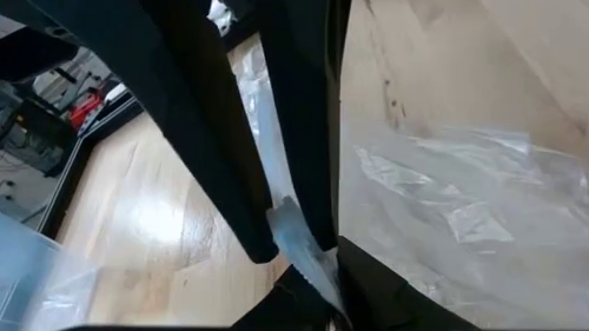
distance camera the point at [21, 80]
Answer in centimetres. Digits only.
13.3
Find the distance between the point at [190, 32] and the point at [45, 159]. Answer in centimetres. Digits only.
373.5
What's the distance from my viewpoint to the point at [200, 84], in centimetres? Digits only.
8.5
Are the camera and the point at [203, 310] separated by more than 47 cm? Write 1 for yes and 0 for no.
0
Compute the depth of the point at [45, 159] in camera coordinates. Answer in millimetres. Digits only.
3201
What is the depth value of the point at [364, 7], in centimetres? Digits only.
39.1
